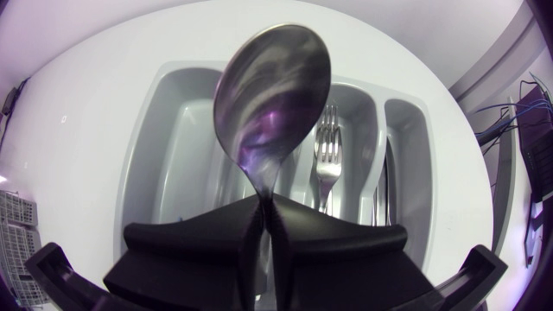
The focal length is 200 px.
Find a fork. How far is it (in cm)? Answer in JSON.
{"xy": [327, 164], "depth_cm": 16.9}
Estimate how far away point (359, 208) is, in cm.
15.7
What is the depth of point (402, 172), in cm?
17.4
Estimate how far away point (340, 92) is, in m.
0.16
